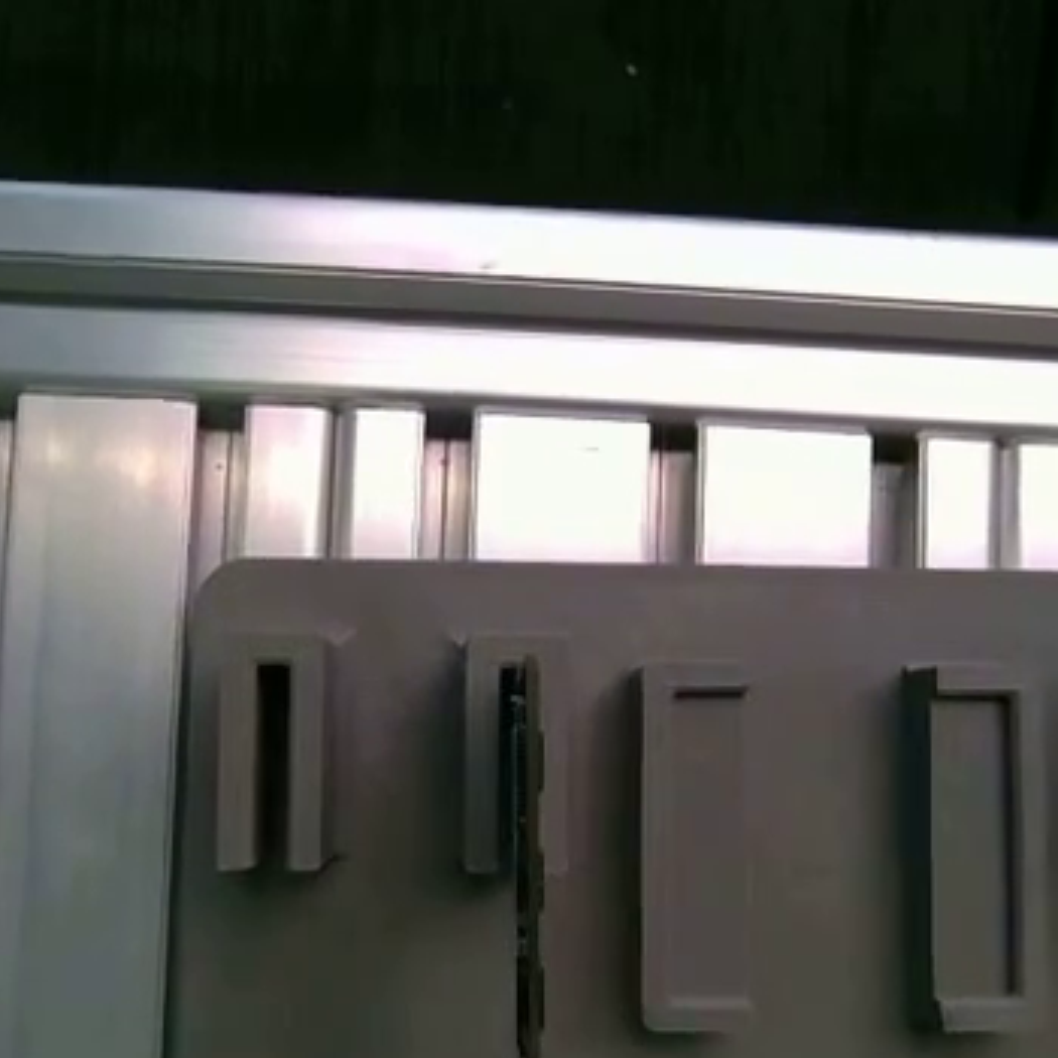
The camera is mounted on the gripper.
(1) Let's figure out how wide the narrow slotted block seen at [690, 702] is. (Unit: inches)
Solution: 0.7
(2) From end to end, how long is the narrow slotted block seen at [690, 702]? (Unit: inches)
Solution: 2.3
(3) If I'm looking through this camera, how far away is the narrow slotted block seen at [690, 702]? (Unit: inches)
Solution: 7.6
